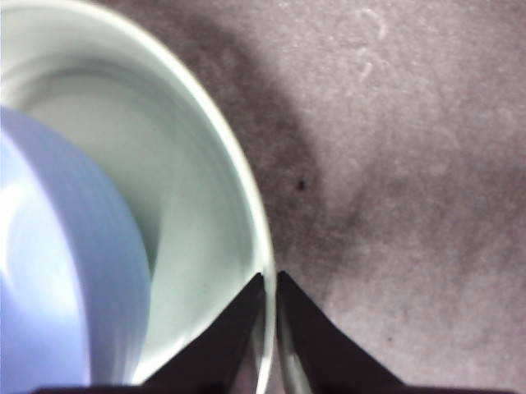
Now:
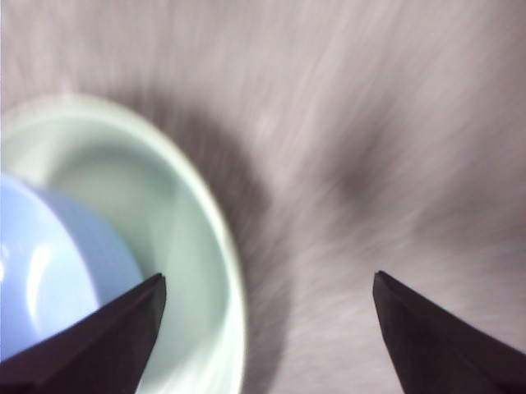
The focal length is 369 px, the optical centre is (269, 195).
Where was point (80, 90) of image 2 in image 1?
out of view
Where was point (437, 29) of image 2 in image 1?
out of view
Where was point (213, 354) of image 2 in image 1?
out of view
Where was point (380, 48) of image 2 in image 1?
out of view
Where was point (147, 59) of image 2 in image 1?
out of view
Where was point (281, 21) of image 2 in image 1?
out of view
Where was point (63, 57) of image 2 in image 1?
out of view
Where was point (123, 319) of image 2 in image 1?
on the gripper
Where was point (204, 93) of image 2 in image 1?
out of view
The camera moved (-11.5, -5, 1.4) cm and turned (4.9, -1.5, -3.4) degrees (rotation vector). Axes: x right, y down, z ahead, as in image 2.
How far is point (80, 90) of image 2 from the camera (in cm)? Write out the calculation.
In image 1: out of view, so can't triangulate
Depth by eye ≈ 20.8 cm
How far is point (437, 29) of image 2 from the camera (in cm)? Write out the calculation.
In image 1: out of view, so can't triangulate
Depth by eye ≈ 14.2 cm
